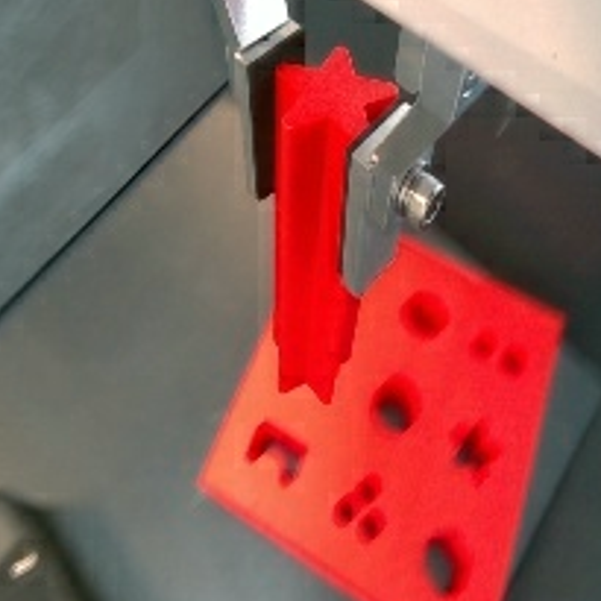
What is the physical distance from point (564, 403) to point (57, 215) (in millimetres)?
534

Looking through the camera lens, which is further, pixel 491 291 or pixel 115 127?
pixel 115 127

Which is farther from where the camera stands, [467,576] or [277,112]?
[467,576]

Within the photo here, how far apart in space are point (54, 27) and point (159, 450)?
14.01 inches

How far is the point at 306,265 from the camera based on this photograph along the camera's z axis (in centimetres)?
14.6

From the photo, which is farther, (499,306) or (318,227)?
(499,306)

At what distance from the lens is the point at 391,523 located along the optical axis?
13.63 inches

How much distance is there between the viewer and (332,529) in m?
0.35

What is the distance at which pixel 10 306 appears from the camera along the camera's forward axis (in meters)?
0.48

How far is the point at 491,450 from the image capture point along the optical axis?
367 mm

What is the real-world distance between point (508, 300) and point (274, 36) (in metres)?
0.34

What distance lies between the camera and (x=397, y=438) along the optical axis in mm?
369

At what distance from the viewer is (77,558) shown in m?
0.39

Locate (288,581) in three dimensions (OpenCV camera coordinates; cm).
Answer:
(-1.0, 17.7, 38.1)

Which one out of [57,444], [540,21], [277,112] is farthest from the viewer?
[57,444]

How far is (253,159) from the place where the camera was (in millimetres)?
140

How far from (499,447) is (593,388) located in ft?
0.43

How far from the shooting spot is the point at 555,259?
41.1cm

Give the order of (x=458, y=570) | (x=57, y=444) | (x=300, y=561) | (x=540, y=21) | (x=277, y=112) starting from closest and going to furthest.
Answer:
(x=540, y=21) < (x=277, y=112) < (x=458, y=570) < (x=300, y=561) < (x=57, y=444)

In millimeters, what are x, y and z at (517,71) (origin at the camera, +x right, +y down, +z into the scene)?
(32, -25, 67)

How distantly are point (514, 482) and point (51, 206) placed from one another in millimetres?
493

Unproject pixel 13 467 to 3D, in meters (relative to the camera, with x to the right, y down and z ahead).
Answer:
(-0.270, 0.118, 0.424)

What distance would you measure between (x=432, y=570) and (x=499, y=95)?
1.001ft
